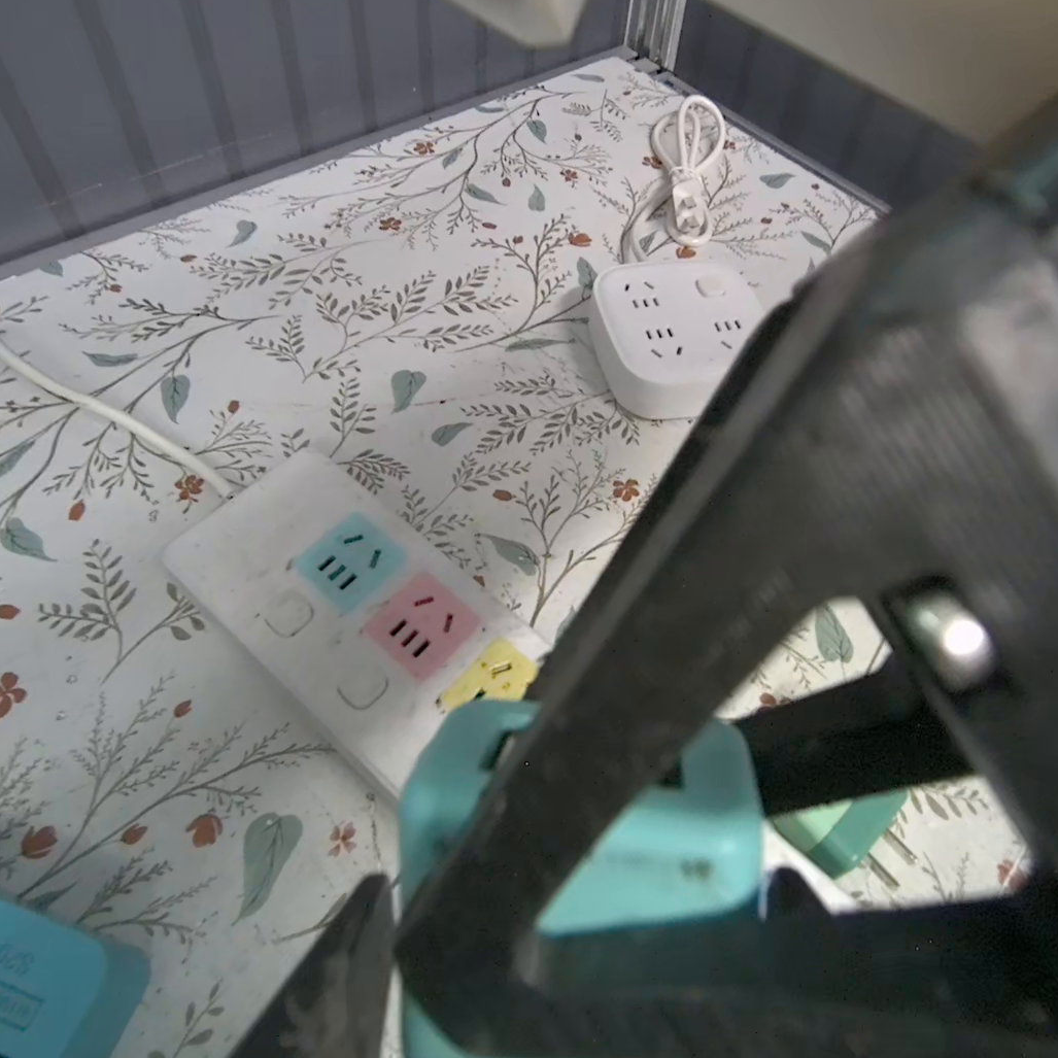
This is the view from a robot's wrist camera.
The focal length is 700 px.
Is the blue socket block at pixel (352, 558) thinner than 0.07 m in width? Write 1 for yes and 0 for no.
1

Holding the camera still, in which sideways direction must the blue socket block at pixel (352, 558) be moved to be centred in the image?
right

